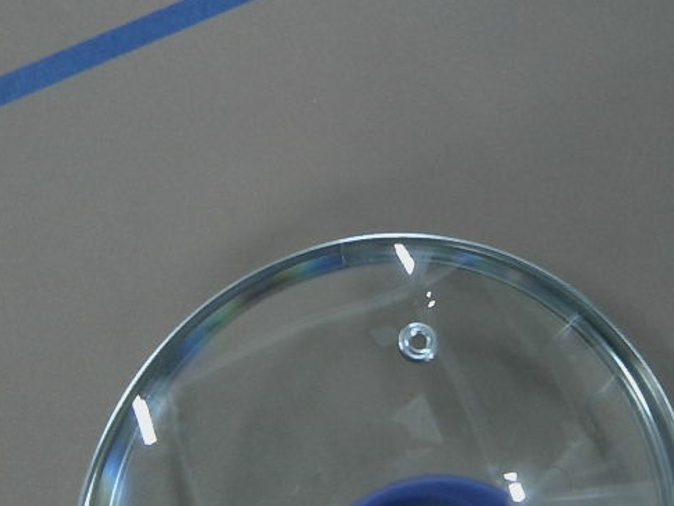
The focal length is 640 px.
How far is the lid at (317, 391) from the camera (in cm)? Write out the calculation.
Real size ≈ 16.5 cm
Edge pixels: (127, 391), (660, 391)
Size in pixels = 660 - 127 = 533 px
Depth = focal length · real size / size in pixels = 640 · 16.5 / 533 = 19.8 cm
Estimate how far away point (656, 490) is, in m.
0.206
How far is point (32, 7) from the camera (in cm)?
22.7
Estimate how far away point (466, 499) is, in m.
0.163
